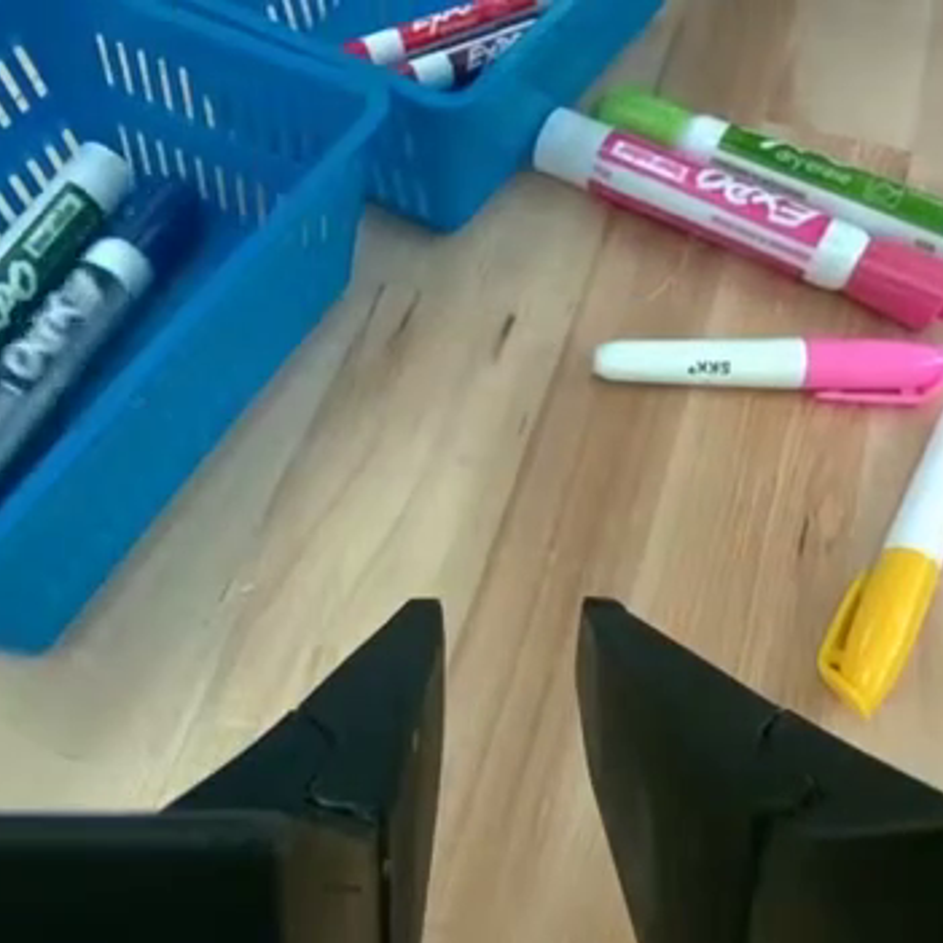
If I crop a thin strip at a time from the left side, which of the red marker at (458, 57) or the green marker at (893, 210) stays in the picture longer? the green marker
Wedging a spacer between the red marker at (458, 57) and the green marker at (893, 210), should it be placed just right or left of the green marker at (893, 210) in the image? left
